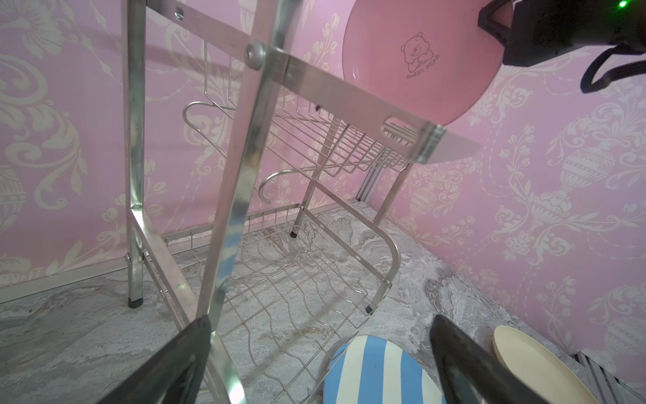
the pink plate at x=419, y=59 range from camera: 307 millimetres.
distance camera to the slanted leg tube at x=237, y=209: 110 millimetres.
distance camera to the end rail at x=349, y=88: 80 millimetres.
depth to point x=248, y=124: 91 millimetres.
